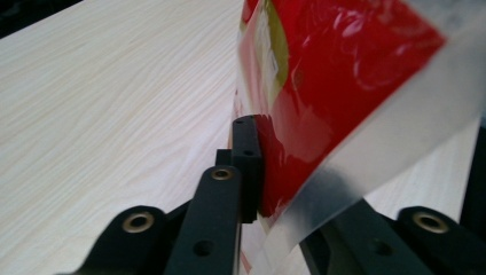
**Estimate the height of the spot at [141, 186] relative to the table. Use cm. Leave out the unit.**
0.0

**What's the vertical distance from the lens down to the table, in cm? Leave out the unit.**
21.3

